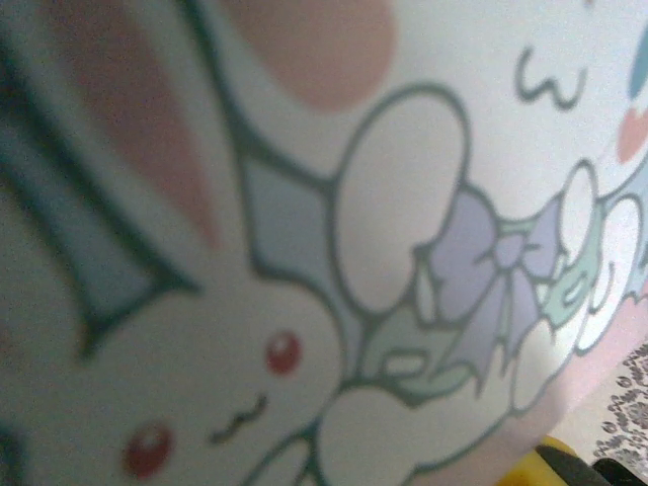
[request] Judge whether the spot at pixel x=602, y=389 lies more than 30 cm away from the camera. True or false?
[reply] True.
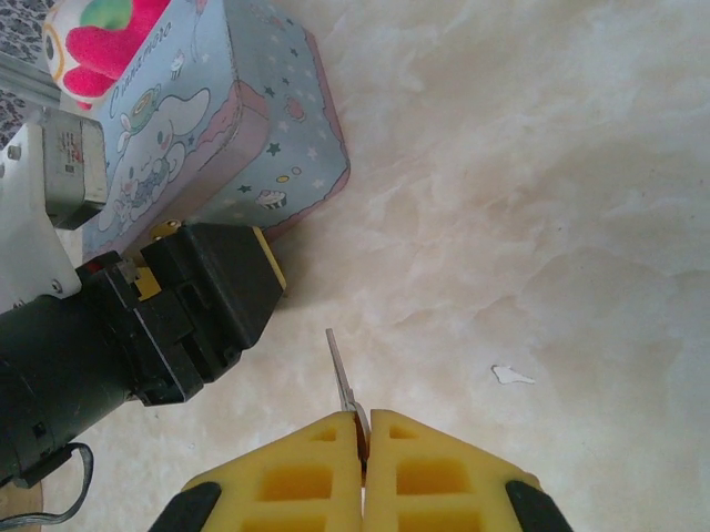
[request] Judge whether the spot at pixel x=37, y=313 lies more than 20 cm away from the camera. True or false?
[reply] False.
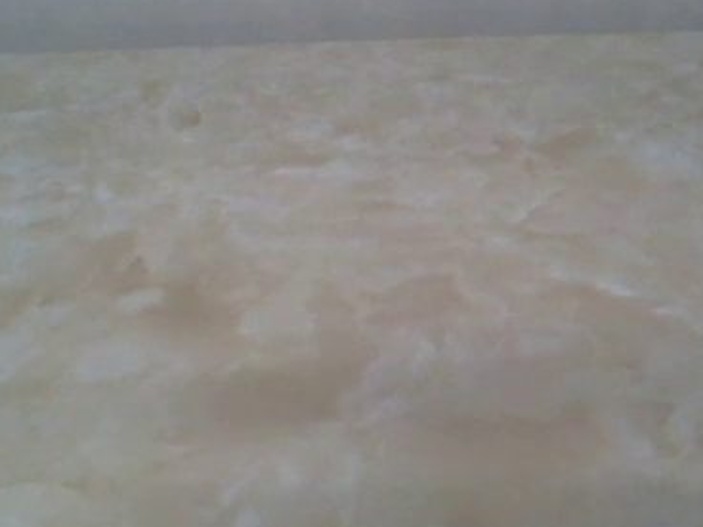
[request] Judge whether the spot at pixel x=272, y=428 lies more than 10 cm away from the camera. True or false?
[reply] True.
